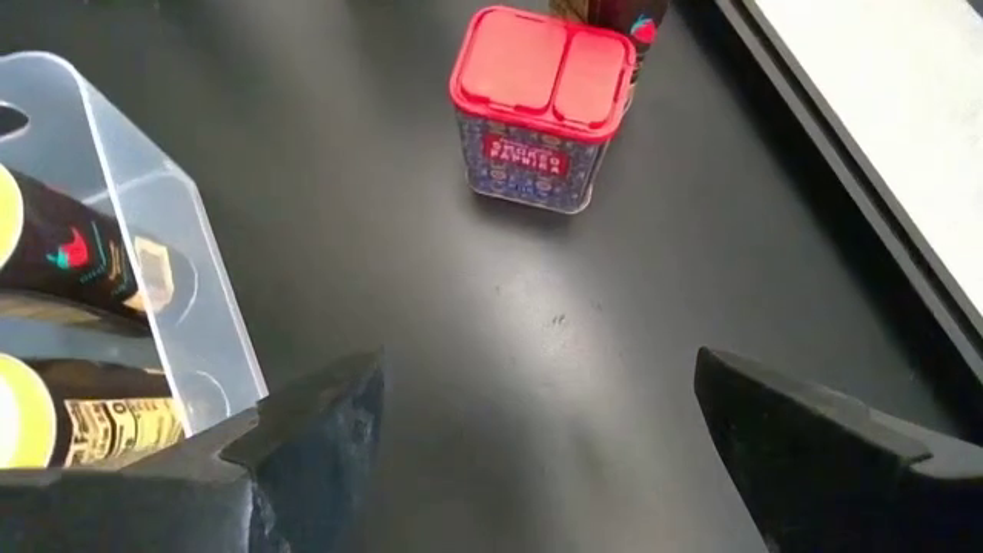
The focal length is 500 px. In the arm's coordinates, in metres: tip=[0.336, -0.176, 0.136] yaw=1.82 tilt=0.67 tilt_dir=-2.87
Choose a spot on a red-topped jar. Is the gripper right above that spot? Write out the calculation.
Red-topped jar: at (541, 77)
Where the gripper would land: (523, 404)
Gap right in the image ~ 0.005 m
Gap up in the image ~ 0.113 m
Image right, in the arm's axes = (cos(yaw), sin(yaw)) = (cos(1.82), sin(1.82)) = (-0.247, 0.969)
Image up, in the arm's axes = (-sin(yaw), cos(yaw)) = (-0.969, -0.247)
Move = gap right * image right + gap up * image up = 0.005 * (-0.247, 0.969) + 0.113 * (-0.969, -0.247) = (-0.111, -0.023) m
New position = tip + move = (0.336, -0.176) + (-0.111, -0.023) = (0.225, -0.199) m
Length of the move = sqrt((-0.111)**2 + (-0.023)**2) = 0.113 m
Lined up (within 0.02 m)? 0.113 >= 0.02, so no
